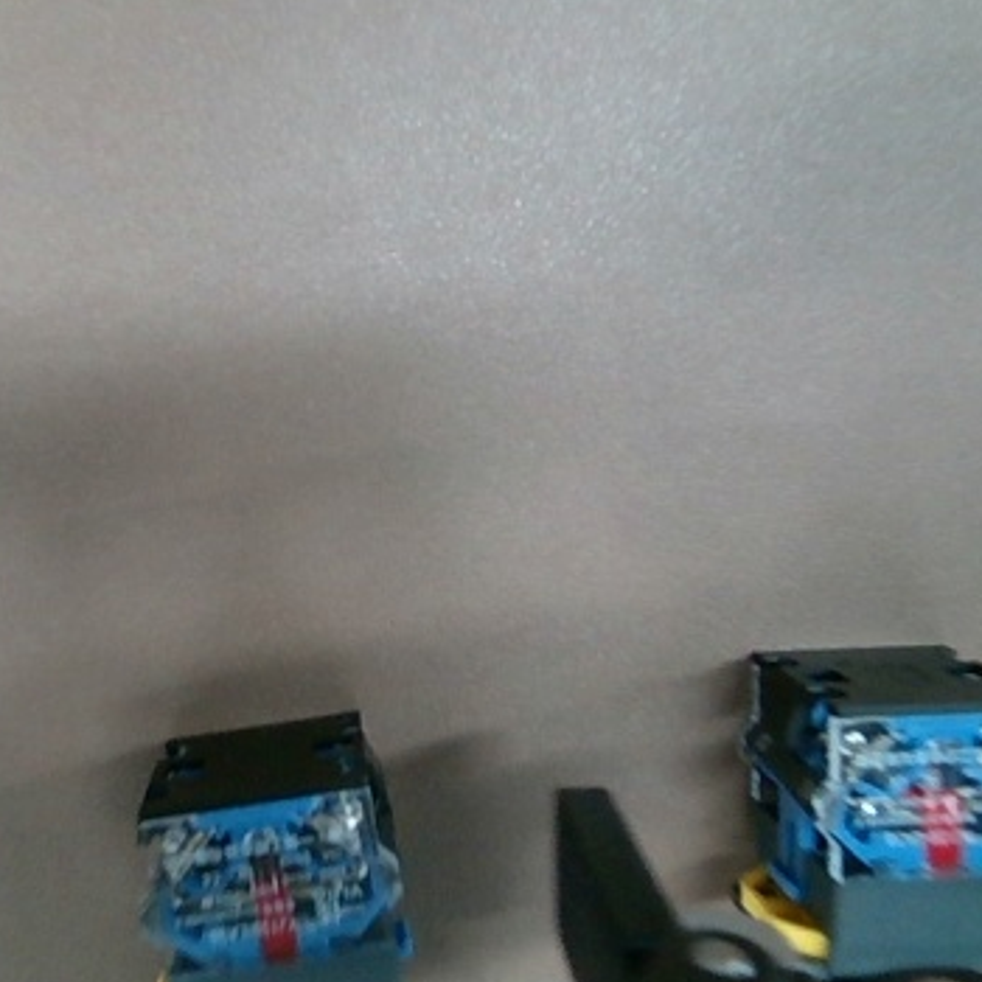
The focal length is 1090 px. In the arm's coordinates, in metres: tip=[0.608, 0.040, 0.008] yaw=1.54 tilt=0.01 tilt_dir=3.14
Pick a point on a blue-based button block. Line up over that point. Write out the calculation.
Blue-based button block: at (276, 882)
Where the gripper would land: (263, 817)
Error right in the picture ≈ 0.003 m
Error up in the picture ≈ -0.001 m
Picture right, in the arm's axes = (cos(yaw), sin(yaw)) = (cos(1.54), sin(1.54)) = (0.031, 1.000)
Picture up, in the arm's axes = (-sin(yaw), cos(yaw)) = (-1.000, 0.031)
Move = error right · picture right + error up · picture up = 0.003 · (0.031, 1.000) + (-0.001) · (-1.000, 0.031) = (0.001, 0.003) m
New position = tip + move = (0.608, 0.040) + (0.001, 0.003) = (0.609, 0.043) m
Distance to move = √(0.001² + 0.003²) = 0.003 m
Lined up before moving (within 0.02 m)? 0.003 < 0.02, so yes
